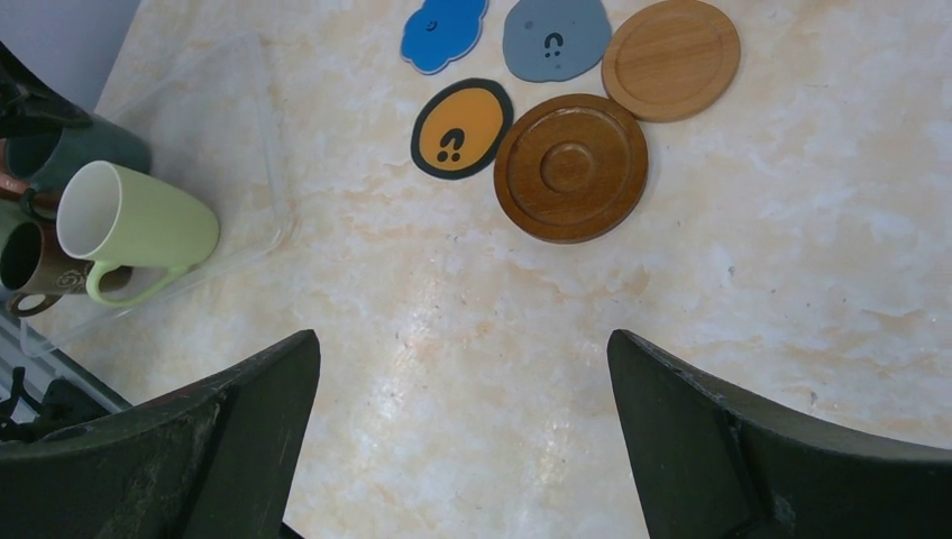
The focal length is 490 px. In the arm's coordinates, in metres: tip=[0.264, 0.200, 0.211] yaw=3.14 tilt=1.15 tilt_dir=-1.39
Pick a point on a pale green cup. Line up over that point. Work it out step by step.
Pale green cup: at (134, 224)
Spot straight below the gripper: (576, 370)
Offset right in the image ≈ -0.332 m
Offset up in the image ≈ 0.116 m
Image right, in the arm's axes = (cos(yaw), sin(yaw)) = (cos(3.14), sin(3.14)) = (-1.000, 0.002)
Image up, in the arm's axes = (-sin(yaw), cos(yaw)) = (-0.002, -1.000)
Move = offset right × image right + offset up × image up = -0.332 × (-1.000, 0.002) + 0.116 × (-0.002, -1.000) = (0.332, -0.117) m
New position = tip + move = (0.264, 0.200) + (0.332, -0.117) = (0.596, 0.083) m
Distance to move = √(0.332² + (-0.117)²) = 0.352 m
Lined up to begin with (within 0.02 m)? 0.352 ≥ 0.02, so no
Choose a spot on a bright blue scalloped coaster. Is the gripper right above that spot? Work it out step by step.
Bright blue scalloped coaster: at (445, 25)
Spot straight below the gripper: (576, 370)
Offset right in the image ≈ -0.095 m
Offset up in the image ≈ 0.293 m
Image right, in the arm's axes = (cos(yaw), sin(yaw)) = (cos(3.14), sin(3.14)) = (-1.000, 0.002)
Image up, in the arm's axes = (-sin(yaw), cos(yaw)) = (-0.002, -1.000)
Move = offset right × image right + offset up × image up = -0.095 × (-1.000, 0.002) + 0.293 × (-0.002, -1.000) = (0.094, -0.293) m
New position = tip + move = (0.264, 0.200) + (0.094, -0.293) = (0.358, -0.093) m
Distance to move = √(0.094² + (-0.293)²) = 0.308 m
Lined up (within 0.02 m)? 0.308 ≥ 0.02, so no
